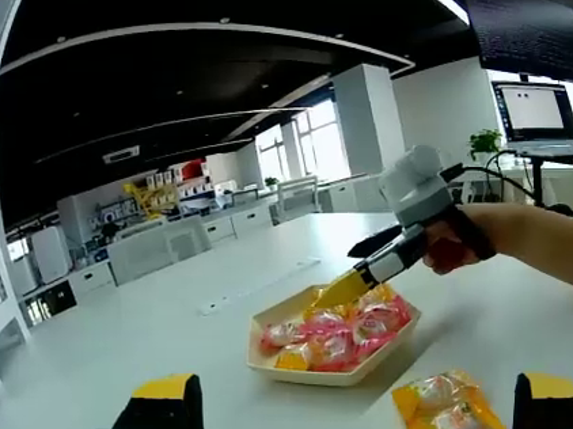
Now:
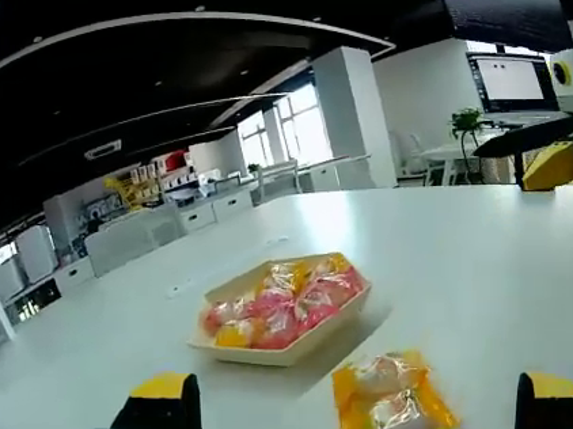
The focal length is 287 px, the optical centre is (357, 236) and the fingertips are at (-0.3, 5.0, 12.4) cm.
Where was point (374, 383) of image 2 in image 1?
[434, 399]
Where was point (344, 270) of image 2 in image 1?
[391, 299]
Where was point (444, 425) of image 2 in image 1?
out of view
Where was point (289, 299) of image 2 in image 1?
[343, 324]
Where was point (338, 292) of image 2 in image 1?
[390, 320]
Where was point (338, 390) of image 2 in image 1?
[402, 406]
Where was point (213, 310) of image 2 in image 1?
[266, 332]
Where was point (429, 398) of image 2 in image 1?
[481, 409]
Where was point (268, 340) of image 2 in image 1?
[327, 362]
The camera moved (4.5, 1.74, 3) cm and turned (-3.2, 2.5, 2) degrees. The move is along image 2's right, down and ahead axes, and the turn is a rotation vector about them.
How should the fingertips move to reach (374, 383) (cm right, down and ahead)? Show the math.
In image 1: (434, 399)
Lens distortion: too large to triangulate
Depth by eye ≈ 17.3 cm
Right of the camera ≈ 1.1 cm
Down from the camera ≈ 9.8 cm
Offset = (right, down, depth) - fingertips = (1.1, 9.8, 17.3) - (-0.3, 5.0, 12.4) = (1.4, 4.8, 4.9) cm
Would closing now pinch that exact spot? no
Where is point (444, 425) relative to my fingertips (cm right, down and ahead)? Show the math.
In image 1: out of view, so can't triangulate
Depth by eye ≈ 13.5 cm
Right of the camera ≈ 5.1 cm
Down from the camera ≈ 11.0 cm
Offset = (right, down, depth) - fingertips = (5.1, 11.0, 13.5) - (-0.3, 5.0, 12.4) = (5.4, 6.0, 1.1) cm
Would closing now pinch that exact spot? no
